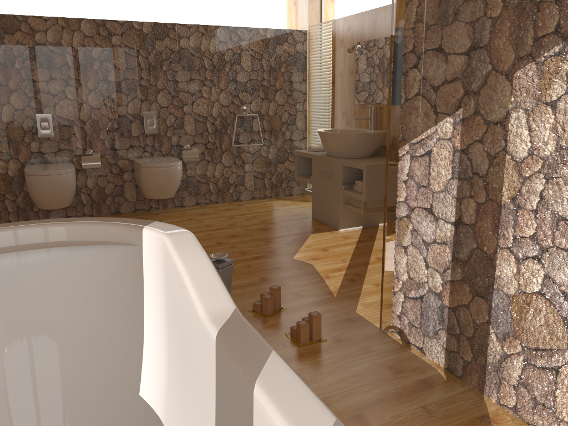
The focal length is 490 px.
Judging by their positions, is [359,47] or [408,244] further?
[359,47]

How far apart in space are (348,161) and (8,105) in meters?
2.80

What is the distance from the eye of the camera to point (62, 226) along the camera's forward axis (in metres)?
1.46

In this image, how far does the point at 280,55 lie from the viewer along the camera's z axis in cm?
495

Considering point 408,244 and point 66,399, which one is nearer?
point 66,399

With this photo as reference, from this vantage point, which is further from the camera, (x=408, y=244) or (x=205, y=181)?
(x=205, y=181)

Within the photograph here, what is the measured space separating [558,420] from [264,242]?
2.42 m

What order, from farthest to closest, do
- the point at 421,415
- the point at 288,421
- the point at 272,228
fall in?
1. the point at 272,228
2. the point at 421,415
3. the point at 288,421

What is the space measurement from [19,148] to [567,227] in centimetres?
412

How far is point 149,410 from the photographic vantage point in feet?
4.58

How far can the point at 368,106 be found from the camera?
4.09 meters

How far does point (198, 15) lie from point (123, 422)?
156 inches

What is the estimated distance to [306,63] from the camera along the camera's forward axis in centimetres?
509

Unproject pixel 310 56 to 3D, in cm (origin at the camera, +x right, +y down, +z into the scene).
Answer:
(27, -162, 509)

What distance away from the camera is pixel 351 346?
2.12m

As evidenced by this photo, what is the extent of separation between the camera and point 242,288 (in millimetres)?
2774

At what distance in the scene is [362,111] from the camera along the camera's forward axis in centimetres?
435

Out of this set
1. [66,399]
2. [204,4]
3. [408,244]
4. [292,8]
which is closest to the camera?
[66,399]

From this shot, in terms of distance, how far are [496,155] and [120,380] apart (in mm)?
1352

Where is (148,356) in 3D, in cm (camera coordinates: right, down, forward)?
(-39, 42, 142)

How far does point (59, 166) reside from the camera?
13.4ft

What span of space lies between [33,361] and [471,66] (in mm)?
1645

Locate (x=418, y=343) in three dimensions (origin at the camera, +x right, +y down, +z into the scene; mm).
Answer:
(553, 534, 2021)
